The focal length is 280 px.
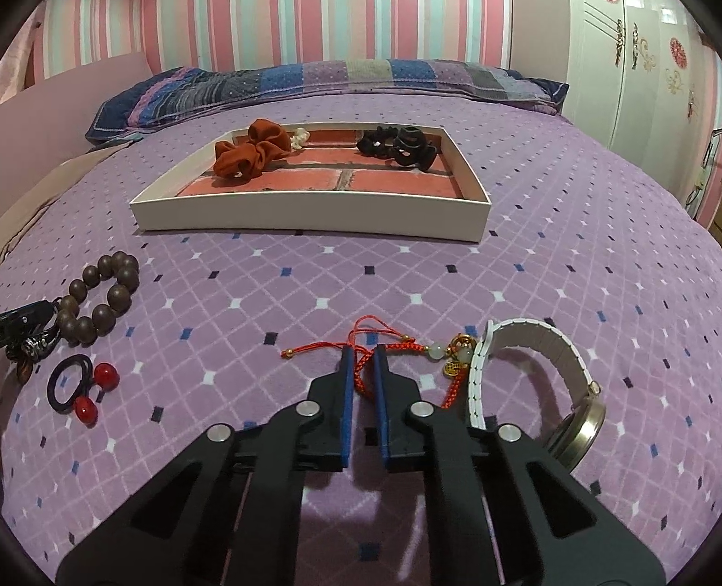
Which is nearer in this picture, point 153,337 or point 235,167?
point 153,337

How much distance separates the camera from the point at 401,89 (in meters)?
0.82

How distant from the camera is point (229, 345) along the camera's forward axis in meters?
0.14

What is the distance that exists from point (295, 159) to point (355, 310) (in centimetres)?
26.3

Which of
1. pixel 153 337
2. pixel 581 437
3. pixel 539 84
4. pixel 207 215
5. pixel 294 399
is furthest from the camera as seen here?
pixel 539 84

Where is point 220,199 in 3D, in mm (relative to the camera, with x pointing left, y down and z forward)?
(111, -73, 197)

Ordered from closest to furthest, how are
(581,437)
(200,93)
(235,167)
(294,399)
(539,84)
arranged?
(581,437) < (294,399) < (235,167) < (200,93) < (539,84)

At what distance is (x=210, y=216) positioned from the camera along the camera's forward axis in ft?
0.68

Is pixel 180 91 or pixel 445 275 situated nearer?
pixel 445 275

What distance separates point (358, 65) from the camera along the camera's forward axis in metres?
0.80

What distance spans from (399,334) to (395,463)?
0.08 meters

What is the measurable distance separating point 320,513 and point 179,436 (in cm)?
7.2

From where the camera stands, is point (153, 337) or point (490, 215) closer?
point (153, 337)

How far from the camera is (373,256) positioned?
0.19 metres

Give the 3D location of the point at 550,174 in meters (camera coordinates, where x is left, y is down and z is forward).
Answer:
(-0.280, -0.172, 0.323)

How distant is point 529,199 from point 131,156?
90.4 cm

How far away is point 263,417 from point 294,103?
89.5 cm

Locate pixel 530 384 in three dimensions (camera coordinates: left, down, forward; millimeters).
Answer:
(-83, 46, 117)

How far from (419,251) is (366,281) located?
48 mm

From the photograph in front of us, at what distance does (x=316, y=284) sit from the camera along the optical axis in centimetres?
16.9

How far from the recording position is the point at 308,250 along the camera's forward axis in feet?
0.64

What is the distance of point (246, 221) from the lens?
0.21m

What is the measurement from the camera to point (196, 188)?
28.6 centimetres
